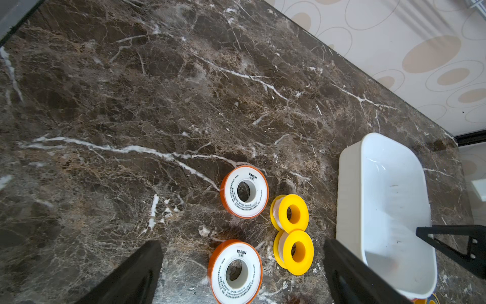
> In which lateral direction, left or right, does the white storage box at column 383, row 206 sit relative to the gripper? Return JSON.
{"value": "right"}
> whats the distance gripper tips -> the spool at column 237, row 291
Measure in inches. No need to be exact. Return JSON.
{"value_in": 7}
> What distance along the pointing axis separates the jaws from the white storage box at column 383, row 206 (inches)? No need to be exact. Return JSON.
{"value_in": 9}
